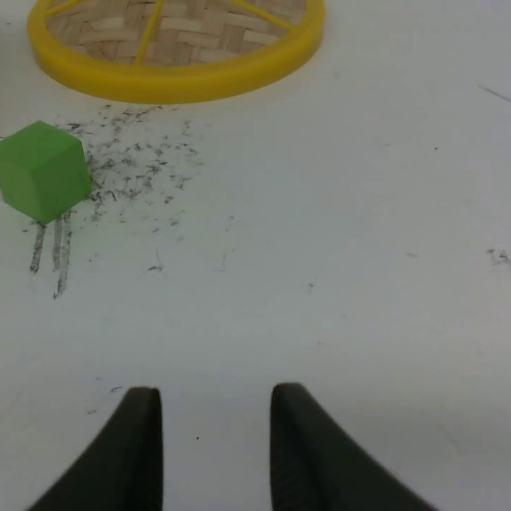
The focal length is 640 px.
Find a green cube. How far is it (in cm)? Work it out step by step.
Position in the image: (37, 157)
Opposite edges: (22, 130), (63, 213)
Size in the image = sqrt((63 - 22)**2 + (213 - 130)**2) = 93 px
Real size ~ 4.7 cm
Depth = focal length * real size / size in the image = 640 * 4.7 / 93 = 32.3 cm
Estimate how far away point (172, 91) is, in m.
0.405
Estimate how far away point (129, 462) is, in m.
0.087
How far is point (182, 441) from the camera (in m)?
0.234
